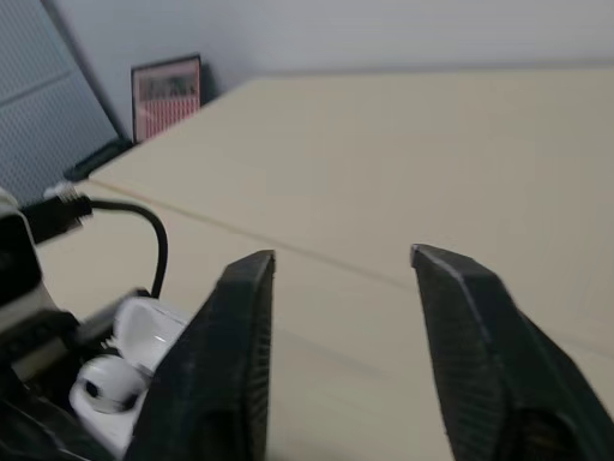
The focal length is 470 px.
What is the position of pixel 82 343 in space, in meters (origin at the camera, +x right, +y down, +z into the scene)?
(-0.091, 0.046, 0.190)

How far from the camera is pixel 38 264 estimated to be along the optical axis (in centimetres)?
19.0

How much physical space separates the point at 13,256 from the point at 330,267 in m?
0.249

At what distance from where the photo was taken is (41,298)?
0.640 feet

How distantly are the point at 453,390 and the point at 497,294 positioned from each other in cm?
1.8

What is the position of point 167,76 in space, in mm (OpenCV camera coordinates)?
(-312, -344, 1034)

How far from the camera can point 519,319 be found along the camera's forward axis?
6.8cm

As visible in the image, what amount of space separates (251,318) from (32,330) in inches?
6.09

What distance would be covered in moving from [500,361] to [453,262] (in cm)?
2.5

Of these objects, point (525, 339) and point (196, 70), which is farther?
point (196, 70)

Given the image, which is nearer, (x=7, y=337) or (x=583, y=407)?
(x=583, y=407)

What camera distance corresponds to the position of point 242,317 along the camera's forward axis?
0.070m

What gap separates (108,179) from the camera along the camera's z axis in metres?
0.744

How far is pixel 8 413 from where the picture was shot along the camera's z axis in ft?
0.544

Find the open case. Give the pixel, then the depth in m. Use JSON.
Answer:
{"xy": [125, 371], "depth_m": 0.160}

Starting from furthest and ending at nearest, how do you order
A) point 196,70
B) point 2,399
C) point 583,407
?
1. point 196,70
2. point 2,399
3. point 583,407

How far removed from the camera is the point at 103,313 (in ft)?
0.666

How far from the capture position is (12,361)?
0.573 ft
